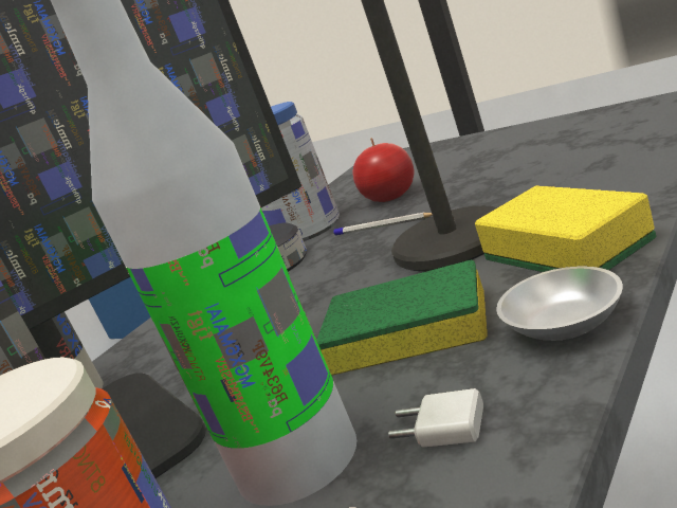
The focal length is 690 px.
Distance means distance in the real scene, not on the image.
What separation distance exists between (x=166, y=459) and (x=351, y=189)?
1.802 ft

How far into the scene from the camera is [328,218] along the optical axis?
0.80 m

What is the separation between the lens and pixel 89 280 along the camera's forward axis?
0.49 meters

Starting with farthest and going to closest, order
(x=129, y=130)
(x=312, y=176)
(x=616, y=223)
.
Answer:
(x=312, y=176)
(x=616, y=223)
(x=129, y=130)

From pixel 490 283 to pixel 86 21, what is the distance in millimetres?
343

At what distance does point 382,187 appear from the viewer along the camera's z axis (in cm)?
79.2

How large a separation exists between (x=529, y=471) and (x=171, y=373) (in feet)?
1.14

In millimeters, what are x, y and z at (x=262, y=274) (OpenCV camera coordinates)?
(-38, 10, 348)

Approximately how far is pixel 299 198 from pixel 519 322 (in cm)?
38.2

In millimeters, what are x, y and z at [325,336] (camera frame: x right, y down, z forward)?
(-9, 57, 484)

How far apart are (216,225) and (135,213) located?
0.122ft

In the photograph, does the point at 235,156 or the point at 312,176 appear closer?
the point at 235,156

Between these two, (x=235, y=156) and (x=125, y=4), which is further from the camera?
(x=125, y=4)

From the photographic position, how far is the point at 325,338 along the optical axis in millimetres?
481

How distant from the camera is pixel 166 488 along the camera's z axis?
0.43 m

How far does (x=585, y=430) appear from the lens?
0.35 m

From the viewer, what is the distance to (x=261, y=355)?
350 mm

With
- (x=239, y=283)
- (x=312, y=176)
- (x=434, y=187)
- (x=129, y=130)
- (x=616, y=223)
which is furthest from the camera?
(x=312, y=176)

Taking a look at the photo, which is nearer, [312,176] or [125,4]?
[125,4]

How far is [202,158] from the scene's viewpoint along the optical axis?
32.4 centimetres

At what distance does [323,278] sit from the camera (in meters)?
0.67

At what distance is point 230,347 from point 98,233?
0.640ft

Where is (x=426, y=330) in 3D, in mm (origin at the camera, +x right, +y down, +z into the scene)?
(59, 51, 460)
